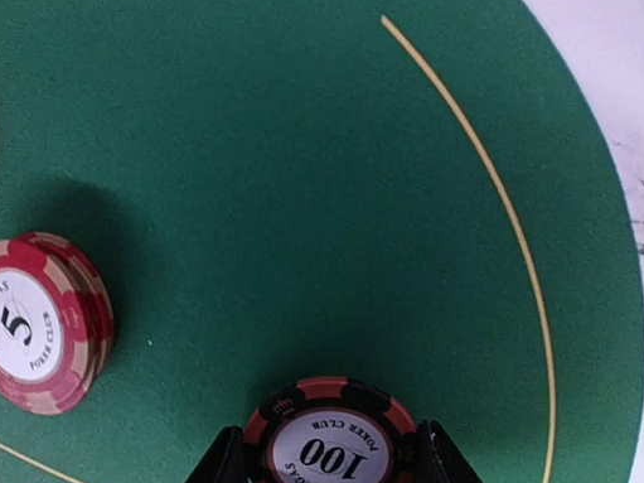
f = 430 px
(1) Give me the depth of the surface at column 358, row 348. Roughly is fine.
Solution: 10 centimeters.
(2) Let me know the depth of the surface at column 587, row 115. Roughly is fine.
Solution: 10 centimeters.
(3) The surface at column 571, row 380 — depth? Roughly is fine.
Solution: 10 centimeters.
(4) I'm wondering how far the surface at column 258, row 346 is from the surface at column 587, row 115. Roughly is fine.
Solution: 10 centimeters.
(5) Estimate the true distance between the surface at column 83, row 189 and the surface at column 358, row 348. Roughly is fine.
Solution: 8 centimeters.
